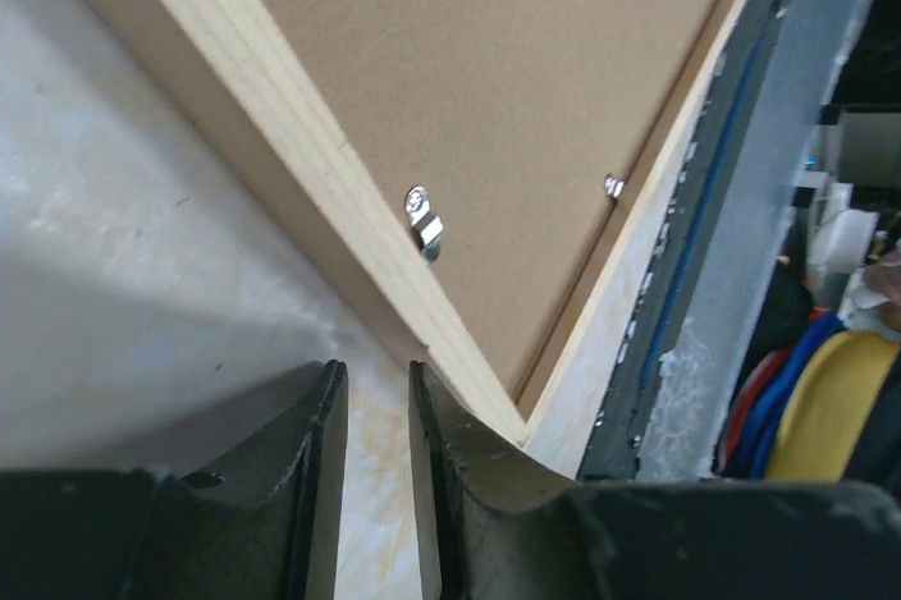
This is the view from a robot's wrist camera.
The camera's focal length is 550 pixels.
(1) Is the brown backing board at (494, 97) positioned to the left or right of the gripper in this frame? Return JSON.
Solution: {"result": "right"}
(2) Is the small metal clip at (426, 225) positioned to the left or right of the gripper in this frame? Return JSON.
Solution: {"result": "right"}
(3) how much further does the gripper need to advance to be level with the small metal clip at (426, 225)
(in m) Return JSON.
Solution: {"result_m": 0.033}
